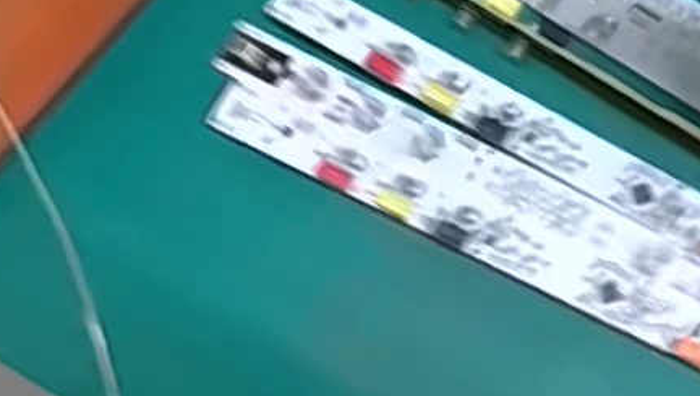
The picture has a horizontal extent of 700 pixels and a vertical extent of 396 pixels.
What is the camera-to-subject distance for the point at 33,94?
375mm

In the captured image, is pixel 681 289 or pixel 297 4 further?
pixel 297 4

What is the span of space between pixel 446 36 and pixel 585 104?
6.1cm

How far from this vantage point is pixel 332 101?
359 millimetres

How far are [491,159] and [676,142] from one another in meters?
0.070

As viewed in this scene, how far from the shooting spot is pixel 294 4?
370 millimetres

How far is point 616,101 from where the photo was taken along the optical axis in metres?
0.345

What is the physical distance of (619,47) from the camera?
0.348 meters

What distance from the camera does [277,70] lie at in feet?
1.196

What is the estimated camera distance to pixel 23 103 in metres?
0.373

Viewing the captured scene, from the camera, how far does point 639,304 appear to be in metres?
0.317

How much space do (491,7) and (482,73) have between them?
0.083 ft

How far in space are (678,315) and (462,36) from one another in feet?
0.443

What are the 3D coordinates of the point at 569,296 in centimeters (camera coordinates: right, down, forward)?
(7.8, 3.5, 32.2)

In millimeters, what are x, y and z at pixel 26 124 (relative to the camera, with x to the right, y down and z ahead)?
(-119, -28, 373)

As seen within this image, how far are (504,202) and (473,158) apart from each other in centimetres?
2.1

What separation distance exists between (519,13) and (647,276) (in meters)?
0.110

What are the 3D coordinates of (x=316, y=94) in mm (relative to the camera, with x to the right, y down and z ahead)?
(-11, -39, 360)

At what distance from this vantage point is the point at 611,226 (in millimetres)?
329

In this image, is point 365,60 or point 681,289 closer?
point 681,289
